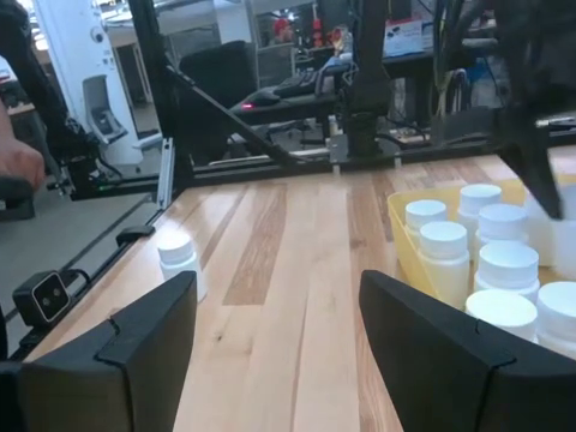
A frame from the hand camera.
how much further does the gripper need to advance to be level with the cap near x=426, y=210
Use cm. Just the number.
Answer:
24.2
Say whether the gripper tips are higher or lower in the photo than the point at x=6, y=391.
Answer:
Higher
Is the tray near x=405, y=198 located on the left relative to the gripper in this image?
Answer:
Nope
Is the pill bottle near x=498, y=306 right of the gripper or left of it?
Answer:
right
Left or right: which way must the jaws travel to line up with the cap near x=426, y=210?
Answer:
right
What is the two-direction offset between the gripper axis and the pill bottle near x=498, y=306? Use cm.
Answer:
right: 13.9, then down: 7.3
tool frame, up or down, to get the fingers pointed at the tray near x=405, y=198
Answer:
down
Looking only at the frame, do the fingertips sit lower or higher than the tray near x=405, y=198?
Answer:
Lower
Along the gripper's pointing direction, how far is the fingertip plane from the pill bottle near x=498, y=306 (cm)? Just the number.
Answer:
9.9
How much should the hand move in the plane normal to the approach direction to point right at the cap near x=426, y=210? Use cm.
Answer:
right: 15.7, then down: 6.3
